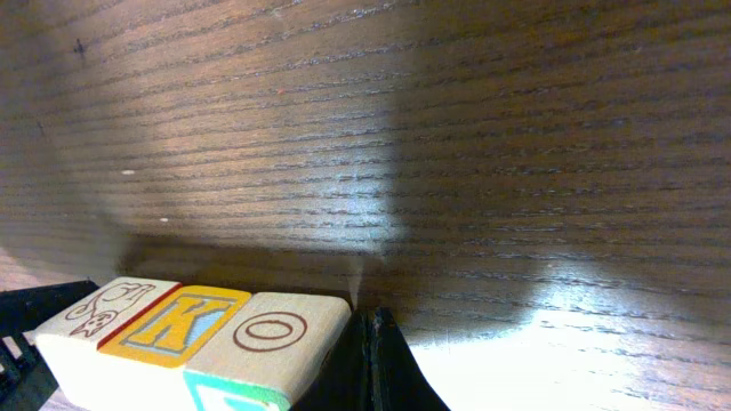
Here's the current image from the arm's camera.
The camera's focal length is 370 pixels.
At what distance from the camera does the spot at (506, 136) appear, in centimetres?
6.9 cm
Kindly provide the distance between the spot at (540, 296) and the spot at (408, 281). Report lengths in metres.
0.029 m
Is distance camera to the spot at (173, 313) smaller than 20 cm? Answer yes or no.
yes
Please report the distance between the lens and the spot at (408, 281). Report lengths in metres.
0.089 m
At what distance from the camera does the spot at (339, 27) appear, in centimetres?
7.4 cm
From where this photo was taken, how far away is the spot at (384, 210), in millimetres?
85 mm
